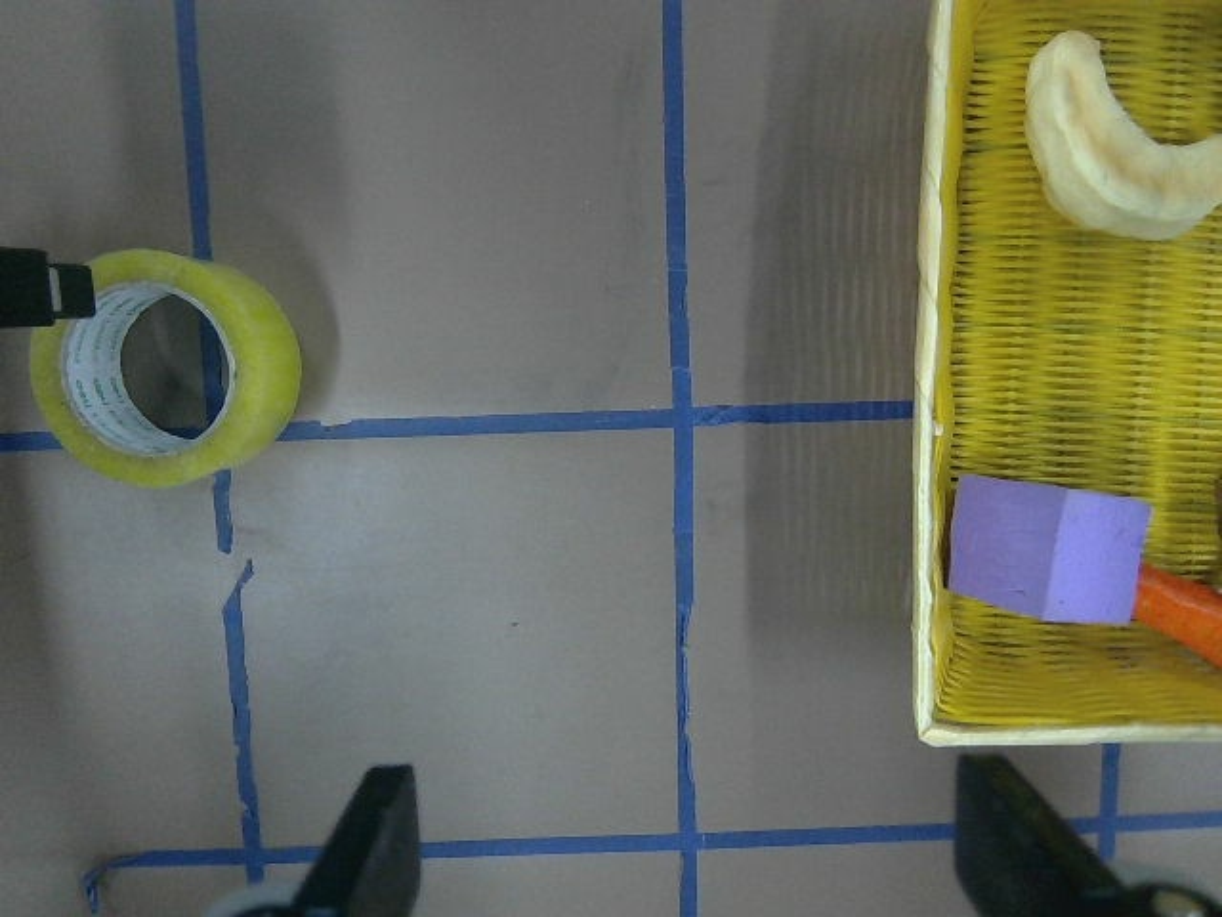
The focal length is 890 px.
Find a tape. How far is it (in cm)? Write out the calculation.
Pixel: (90, 411)
Edges: (138, 483), (189, 258)
Size in the image = sqrt((189 - 138)**2 + (483 - 258)**2) = 231 px
Physical size ~ 10.8 cm
Distance from the camera = focal length * physical size / size in the image = 890 * 10.8 / 231 = 41.6 cm
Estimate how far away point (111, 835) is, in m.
0.497
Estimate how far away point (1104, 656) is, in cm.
47.7
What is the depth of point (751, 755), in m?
0.491
